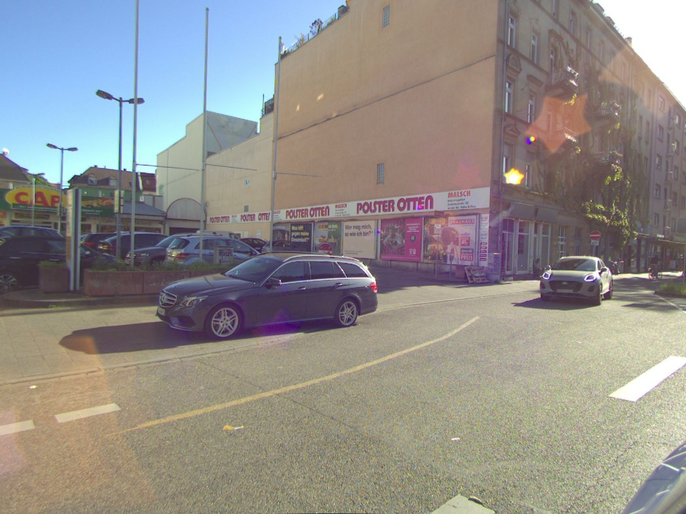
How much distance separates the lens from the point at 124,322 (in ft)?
26.2

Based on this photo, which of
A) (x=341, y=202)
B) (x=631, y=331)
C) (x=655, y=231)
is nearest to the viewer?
(x=631, y=331)

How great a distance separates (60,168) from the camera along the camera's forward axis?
24944mm

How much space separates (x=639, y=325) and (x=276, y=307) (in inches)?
311

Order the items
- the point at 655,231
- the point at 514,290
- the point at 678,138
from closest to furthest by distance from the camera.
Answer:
1. the point at 514,290
2. the point at 655,231
3. the point at 678,138

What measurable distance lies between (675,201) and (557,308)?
46419 millimetres

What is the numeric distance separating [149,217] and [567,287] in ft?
166

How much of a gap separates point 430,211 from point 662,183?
110ft

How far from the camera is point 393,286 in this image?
53.9ft

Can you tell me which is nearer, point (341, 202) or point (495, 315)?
point (495, 315)

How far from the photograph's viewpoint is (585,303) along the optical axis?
13.5 m

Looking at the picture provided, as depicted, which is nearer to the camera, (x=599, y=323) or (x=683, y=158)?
(x=599, y=323)

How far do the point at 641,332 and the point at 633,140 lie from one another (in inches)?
1392

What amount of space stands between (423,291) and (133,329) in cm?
1030

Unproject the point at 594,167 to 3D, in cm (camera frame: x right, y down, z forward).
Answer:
(1785, -611, 3065)

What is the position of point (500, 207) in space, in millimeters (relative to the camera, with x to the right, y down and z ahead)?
(8076, -2425, 21972)

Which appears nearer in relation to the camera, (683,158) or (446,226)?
(446,226)

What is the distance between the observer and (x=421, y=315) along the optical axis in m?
10.5

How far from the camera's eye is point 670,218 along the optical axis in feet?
152

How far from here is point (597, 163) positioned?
3054 centimetres

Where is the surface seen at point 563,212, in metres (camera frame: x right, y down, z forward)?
(13.91, -2.72, 27.26)

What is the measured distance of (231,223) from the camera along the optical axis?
50.3 metres

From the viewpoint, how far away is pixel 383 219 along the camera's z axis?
2764 centimetres
